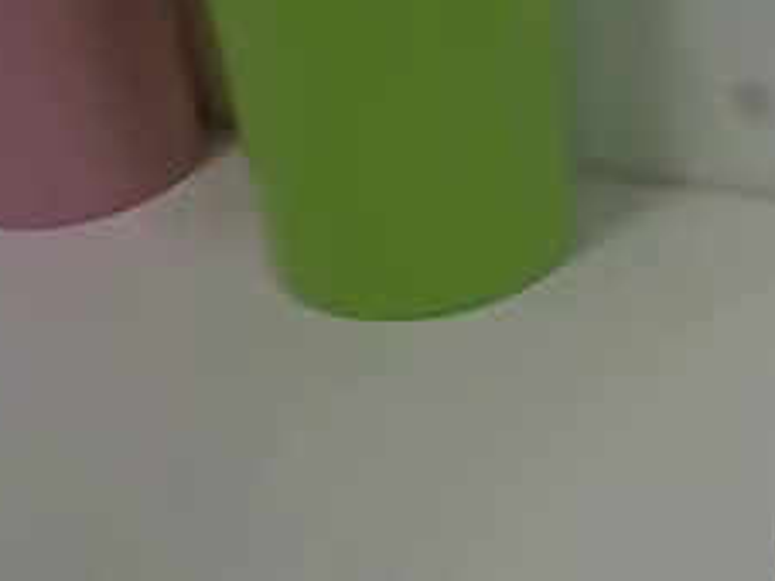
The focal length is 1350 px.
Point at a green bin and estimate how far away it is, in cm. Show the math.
Pixel: (380, 22)
Endpoints: (223, 67), (560, 7)
Apparent span = √((560 - 223)² + (67 - 7)²) = 342 px
True span ≈ 14.2 cm
Depth = focal length × true span / apparent span = 1350 × 14.2 / 342 = 56.1 cm
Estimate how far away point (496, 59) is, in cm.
53.5
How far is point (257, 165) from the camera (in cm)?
58.5
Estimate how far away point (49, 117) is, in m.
0.70
